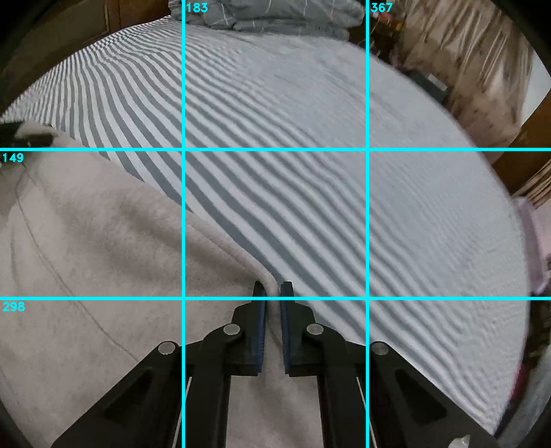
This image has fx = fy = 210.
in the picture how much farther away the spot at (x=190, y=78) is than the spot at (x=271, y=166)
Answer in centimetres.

approx. 5.5cm

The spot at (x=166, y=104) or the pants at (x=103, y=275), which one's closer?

the pants at (x=103, y=275)

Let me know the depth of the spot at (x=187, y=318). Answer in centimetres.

approx. 14.4cm

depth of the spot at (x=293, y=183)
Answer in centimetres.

approx. 22.8cm

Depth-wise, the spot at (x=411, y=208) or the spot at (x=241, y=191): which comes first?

the spot at (x=241, y=191)

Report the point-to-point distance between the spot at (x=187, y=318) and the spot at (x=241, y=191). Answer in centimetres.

approx. 13.0cm

